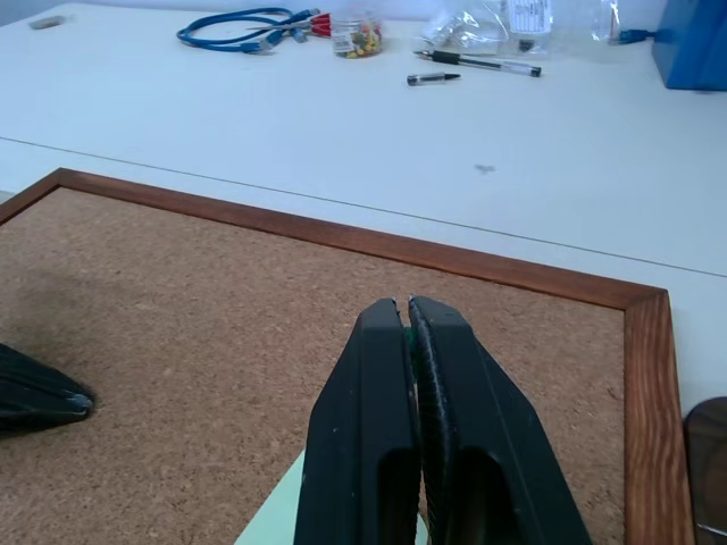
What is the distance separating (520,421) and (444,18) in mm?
509

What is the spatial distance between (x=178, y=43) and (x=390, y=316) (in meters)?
0.624

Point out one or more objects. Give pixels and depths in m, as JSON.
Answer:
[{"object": "tray", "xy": [707, 449], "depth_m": 0.151}]

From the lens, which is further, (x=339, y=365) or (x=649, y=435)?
(x=649, y=435)

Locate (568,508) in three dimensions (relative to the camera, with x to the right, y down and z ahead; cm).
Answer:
(2.6, 2.9, 5.4)

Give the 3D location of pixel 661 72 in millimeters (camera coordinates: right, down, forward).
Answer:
(275, -182, 396)

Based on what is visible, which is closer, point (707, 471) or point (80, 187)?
point (707, 471)

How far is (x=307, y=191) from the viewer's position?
0.306 metres

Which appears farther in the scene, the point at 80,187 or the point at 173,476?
the point at 80,187

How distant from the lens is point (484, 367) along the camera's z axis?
7.2cm

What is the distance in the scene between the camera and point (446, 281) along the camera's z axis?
21.7cm

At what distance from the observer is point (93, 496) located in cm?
15.4

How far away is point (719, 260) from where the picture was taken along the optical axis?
234 millimetres

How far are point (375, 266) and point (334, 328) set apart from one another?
0.044 m

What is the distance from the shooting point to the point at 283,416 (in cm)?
17.1

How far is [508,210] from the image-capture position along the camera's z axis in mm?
275

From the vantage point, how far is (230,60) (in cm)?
51.1

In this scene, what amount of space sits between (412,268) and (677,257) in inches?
5.70
